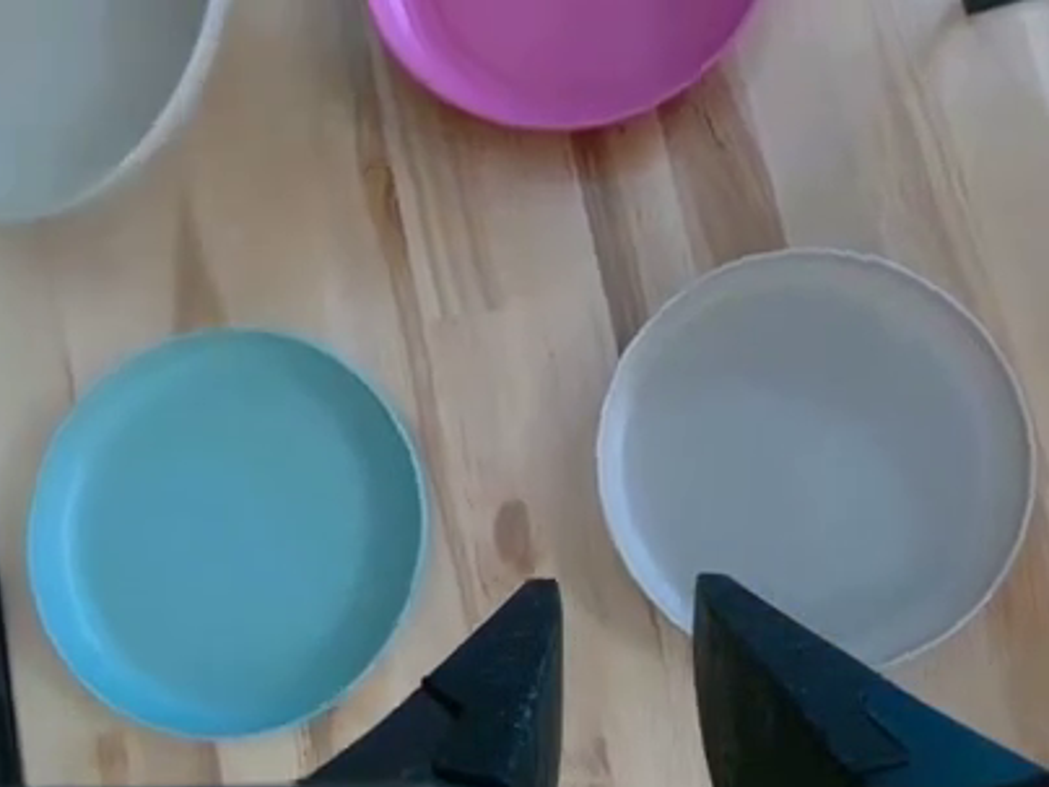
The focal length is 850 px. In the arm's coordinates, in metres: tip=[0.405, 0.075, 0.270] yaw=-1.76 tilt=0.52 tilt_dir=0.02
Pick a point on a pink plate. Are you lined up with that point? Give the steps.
Pink plate: at (538, 63)
Spot straight below the gripper: (647, 602)
Offset right in the image ≈ -0.048 m
Offset up in the image ≈ 0.258 m
Image right, in the arm's axes = (cos(yaw), sin(yaw)) = (cos(-1.76), sin(-1.76)) = (-0.188, -0.982)
Image up, in the arm's axes = (-sin(yaw), cos(yaw)) = (0.982, -0.188)
Move = offset right × image right + offset up × image up = -0.048 × (-0.188, -0.982) + 0.258 × (0.982, -0.188) = (0.262, -0.001) m
New position = tip + move = (0.405, 0.075) + (0.262, -0.001) = (0.667, 0.074) m
Distance to move = √(0.262² + (-0.001)²) = 0.262 m
Lined up (within 0.02 m)? 0.262 ≥ 0.02, so no
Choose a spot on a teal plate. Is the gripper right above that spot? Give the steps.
Teal plate: at (227, 523)
Spot straight below the gripper: (647, 602)
Offset right in the image ≈ -0.196 m
Offset up in the image ≈ 0.037 m
Image right, in the arm's axes = (cos(yaw), sin(yaw)) = (cos(-1.76), sin(-1.76)) = (-0.188, -0.982)
Image up, in the arm's axes = (-sin(yaw), cos(yaw)) = (0.982, -0.188)
Move = offset right × image right + offset up × image up = -0.196 × (-0.188, -0.982) + 0.037 × (0.982, -0.188) = (0.073, 0.186) m
New position = tip + move = (0.405, 0.075) + (0.073, 0.186) = (0.478, 0.261) m
Distance to move = √(0.073² + 0.186²) = 0.200 m
Lined up (within 0.02 m)? 0.200 ≥ 0.02, so no
